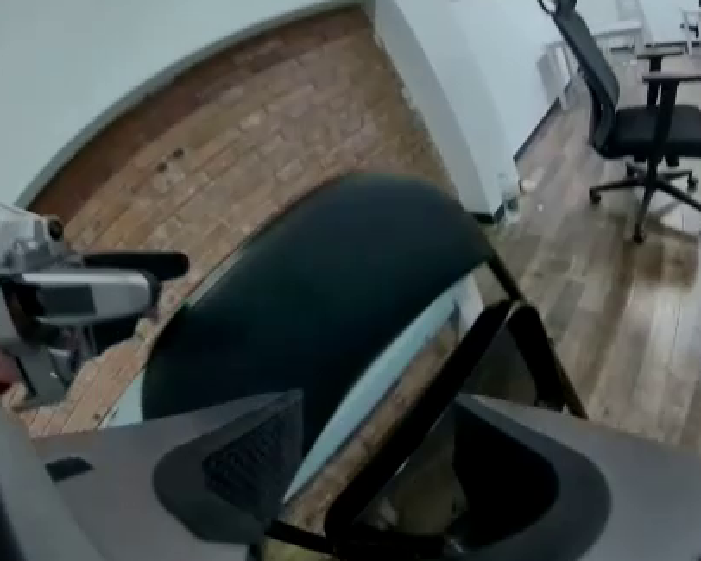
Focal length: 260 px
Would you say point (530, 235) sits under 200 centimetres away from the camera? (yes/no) yes
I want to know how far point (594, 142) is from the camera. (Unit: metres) 0.811 metres, roughly.
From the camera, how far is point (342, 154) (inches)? Maybe 42.3 inches.
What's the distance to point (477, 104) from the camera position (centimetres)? Estimated at 115.2 centimetres.
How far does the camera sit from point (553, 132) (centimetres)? 182.4 centimetres.
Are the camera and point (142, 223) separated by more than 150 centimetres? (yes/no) no
